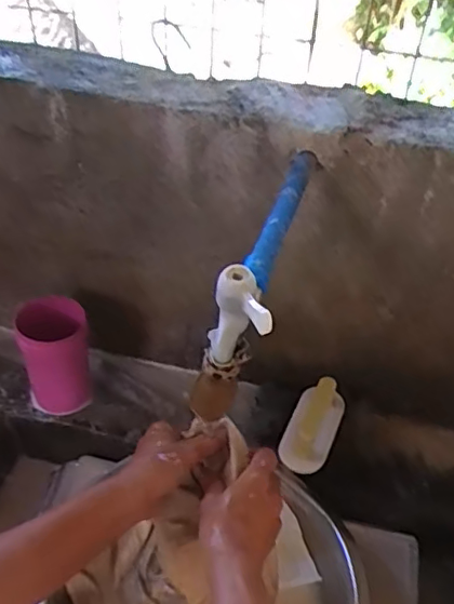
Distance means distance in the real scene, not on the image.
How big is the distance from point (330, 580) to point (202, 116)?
1.649 ft

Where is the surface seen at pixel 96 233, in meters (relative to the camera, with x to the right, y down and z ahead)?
(-0.158, -0.082, 0.748)

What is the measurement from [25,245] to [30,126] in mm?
171

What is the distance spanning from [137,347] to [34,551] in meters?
0.442

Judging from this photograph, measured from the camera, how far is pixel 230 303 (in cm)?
45.6

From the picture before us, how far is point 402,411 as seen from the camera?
815 mm

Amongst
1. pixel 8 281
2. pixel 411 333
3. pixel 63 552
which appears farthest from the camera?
pixel 8 281

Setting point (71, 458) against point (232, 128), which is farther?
point (71, 458)

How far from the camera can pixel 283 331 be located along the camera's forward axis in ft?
2.581

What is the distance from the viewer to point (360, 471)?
0.767m

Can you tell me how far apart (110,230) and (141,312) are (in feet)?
0.416

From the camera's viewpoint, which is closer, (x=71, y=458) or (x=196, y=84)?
(x=196, y=84)

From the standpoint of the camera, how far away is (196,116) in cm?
62.2

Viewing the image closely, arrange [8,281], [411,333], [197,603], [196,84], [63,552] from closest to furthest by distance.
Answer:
1. [63,552]
2. [197,603]
3. [196,84]
4. [411,333]
5. [8,281]

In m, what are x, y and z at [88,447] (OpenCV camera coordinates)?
(-0.182, 0.191, 0.791)

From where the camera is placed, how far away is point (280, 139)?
0.620 m

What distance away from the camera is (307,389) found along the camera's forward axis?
812mm

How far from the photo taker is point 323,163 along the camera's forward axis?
0.623m

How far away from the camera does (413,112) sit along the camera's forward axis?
2.092 feet

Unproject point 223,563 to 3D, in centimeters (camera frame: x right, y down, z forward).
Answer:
(-0.3, 19.1, 44.0)

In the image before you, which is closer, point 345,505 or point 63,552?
point 63,552

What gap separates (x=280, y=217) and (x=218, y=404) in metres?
0.175

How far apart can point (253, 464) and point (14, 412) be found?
1.349ft
